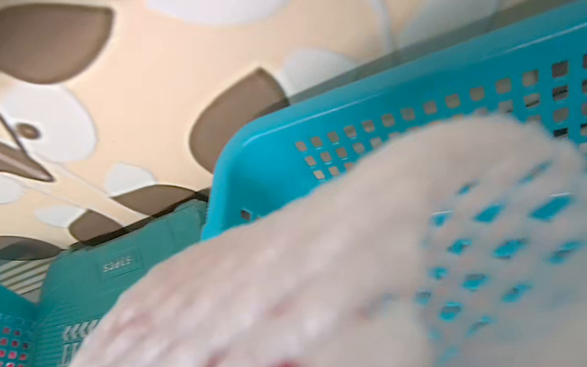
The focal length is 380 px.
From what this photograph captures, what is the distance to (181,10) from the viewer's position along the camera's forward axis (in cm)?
19.7

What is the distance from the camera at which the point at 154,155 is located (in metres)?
0.29

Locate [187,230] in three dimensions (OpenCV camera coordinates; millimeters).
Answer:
(-89, 37, 302)

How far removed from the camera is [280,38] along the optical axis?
221mm

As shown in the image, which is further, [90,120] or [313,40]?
[90,120]

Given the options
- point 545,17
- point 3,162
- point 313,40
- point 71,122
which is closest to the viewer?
point 545,17

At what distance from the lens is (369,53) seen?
0.24 metres

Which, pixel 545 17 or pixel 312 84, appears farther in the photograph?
pixel 312 84

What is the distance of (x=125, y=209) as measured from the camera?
0.35 metres

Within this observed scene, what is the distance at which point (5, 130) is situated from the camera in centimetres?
24.6

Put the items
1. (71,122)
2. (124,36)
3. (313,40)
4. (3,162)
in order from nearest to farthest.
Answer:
(124,36), (313,40), (71,122), (3,162)

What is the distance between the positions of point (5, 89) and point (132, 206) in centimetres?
15.5

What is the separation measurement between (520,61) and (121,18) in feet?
0.64

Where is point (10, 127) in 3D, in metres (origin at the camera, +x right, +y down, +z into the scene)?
(-0.204, -0.038, 0.244)

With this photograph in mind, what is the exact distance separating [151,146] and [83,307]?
0.17m

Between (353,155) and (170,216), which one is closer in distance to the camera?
(353,155)

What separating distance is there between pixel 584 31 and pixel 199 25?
0.566 ft

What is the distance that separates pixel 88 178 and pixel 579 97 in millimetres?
327

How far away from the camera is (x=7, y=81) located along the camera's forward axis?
0.21 meters

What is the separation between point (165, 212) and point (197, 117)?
0.14 m

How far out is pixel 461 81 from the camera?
7.67 inches

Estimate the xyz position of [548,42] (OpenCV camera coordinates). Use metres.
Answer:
(0.105, -0.054, 0.178)

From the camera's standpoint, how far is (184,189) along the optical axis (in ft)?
1.10
